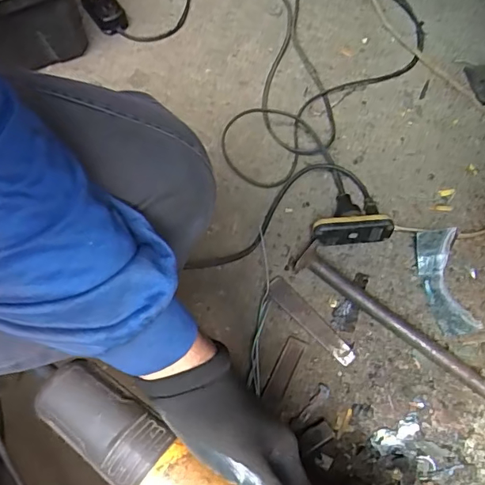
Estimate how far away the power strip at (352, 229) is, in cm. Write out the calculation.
Endpoints: (311, 233), (394, 226)
Actual size ~ 11.5 cm
Size in the image = sqrt((394 - 311)**2 + (233 - 226)**2) = 83 px
Focal length ~ 480 px
Distance from the camera = focal length * actual size / size in the image = 480 * 11.5 / 83 = 66.5 cm
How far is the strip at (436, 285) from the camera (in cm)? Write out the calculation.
Endpoints: (431, 230), (459, 336)
Actual size ~ 14.6 cm
Size in the image = sqrt((459 - 431)**2 + (336 - 230)**2) = 110 px
Distance from the camera = focal length * actual size / size in the image = 480 * 14.6 / 110 = 63.7 cm
